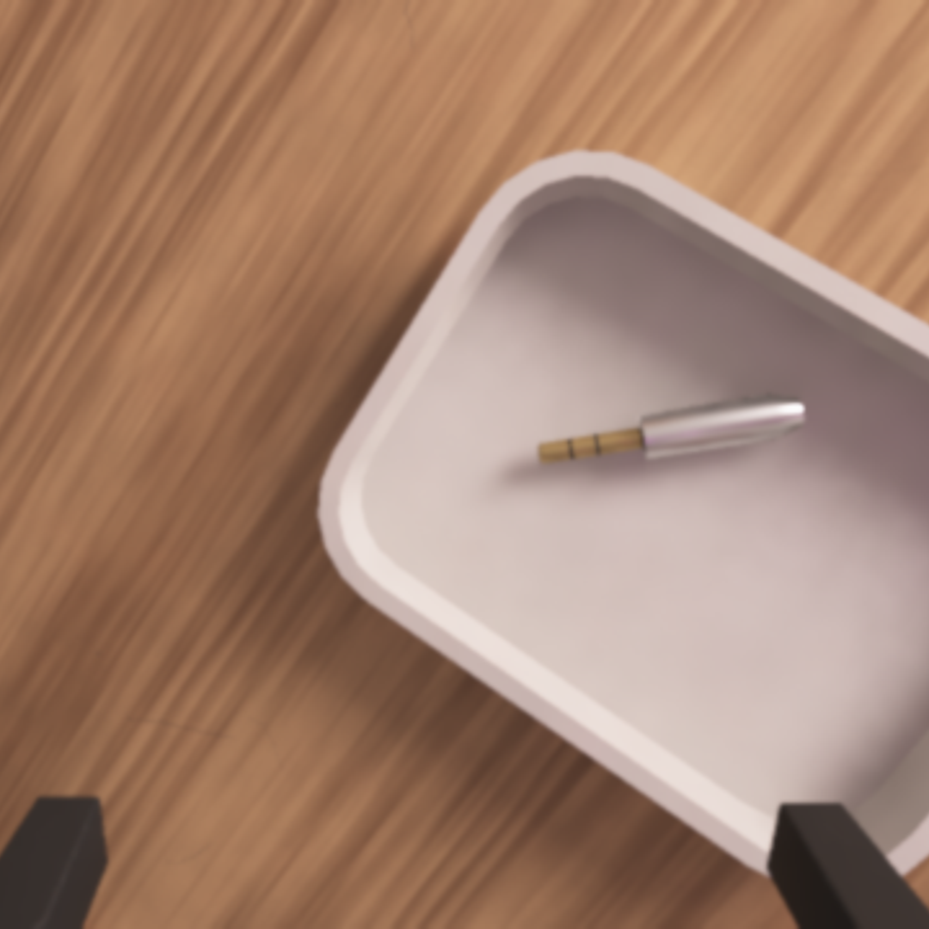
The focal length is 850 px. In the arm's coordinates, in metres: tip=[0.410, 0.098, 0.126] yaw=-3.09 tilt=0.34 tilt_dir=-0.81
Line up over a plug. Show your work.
Plug: pixel (687, 429)
Spot straight below the gripper: (506, 613)
Error right in the picture ≈ 0.049 m
Error up in the picture ≈ 0.059 m
Picture right, in the arm's axes = (cos(yaw), sin(yaw)) = (cos(-3.09), sin(-3.09)) = (-0.999, -0.052)
Picture up, in the arm's axes = (-sin(yaw), cos(yaw)) = (0.052, -0.999)
Move = error right × picture right + error up × picture up = 0.049 × (-0.999, -0.052) + 0.059 × (0.052, -0.999) = (-0.046, -0.061) m
Goal = tip + move = (0.410, 0.098) + (-0.046, -0.061) = (0.364, 0.037) m
Distance to move = √((-0.046)² + (-0.061)²) = 0.076 m
Lined up before moving (within 0.02 m)? 0.076 ≥ 0.02, so no
